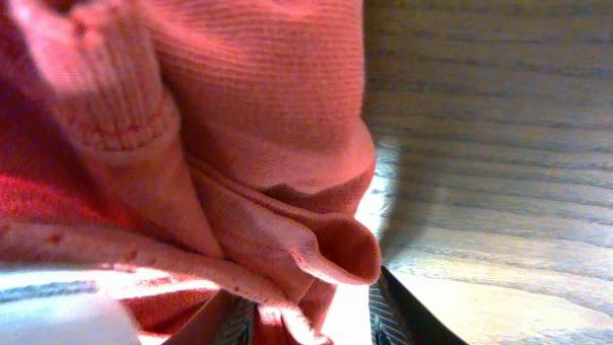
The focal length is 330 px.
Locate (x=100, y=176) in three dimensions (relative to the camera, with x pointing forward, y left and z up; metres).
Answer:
(0.068, 0.043, -0.001)

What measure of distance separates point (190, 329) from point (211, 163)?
3.4 centimetres

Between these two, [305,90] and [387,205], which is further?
[387,205]

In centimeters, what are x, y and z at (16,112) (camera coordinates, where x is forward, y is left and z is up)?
(7.1, 6.3, 1.3)

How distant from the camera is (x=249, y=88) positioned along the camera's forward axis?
0.06m

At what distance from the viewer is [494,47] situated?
0.07 metres

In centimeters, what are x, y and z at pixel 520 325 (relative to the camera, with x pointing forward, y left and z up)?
(10.7, -7.0, -5.0)

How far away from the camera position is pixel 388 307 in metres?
0.07

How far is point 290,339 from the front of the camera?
0.332 feet

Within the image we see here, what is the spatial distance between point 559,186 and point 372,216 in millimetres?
46

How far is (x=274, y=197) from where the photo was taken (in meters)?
0.08

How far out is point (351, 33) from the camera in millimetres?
62

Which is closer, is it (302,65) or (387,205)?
(302,65)

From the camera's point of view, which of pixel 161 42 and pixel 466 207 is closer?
pixel 161 42

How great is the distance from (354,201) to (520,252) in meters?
0.05

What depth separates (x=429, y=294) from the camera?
0.10 meters

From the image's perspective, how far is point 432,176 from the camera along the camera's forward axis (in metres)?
0.08

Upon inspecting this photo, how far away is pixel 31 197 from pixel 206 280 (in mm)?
41

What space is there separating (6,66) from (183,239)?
5.1 centimetres

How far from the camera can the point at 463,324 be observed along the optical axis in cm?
11.0

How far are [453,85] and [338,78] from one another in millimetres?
26
